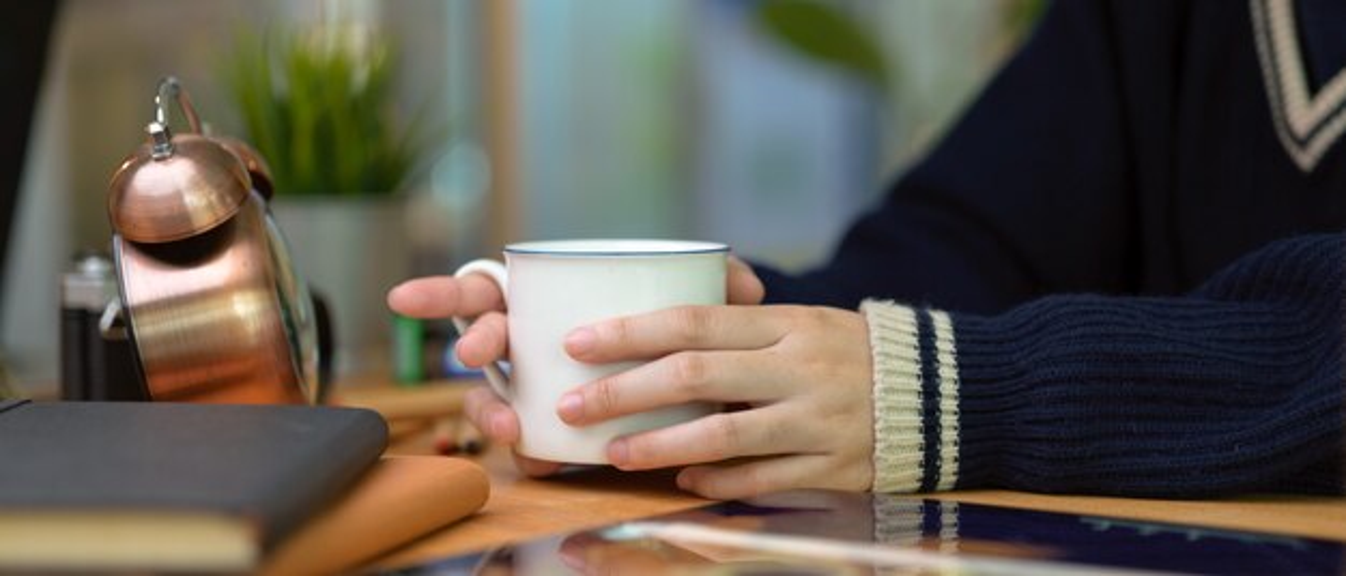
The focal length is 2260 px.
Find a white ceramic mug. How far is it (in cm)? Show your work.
Location: (581, 301)
Edge pixels: (517, 448), (659, 241)
Apparent size = √((659 - 517)² + (448 - 241)²) = 251 px
Actual size ≈ 9.4 cm
Depth = focal length × actual size / apparent size = 2260 × 9.4 / 251 = 84.6 cm
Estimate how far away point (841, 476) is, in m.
0.846
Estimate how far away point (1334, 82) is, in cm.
101.5
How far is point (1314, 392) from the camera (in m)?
0.859
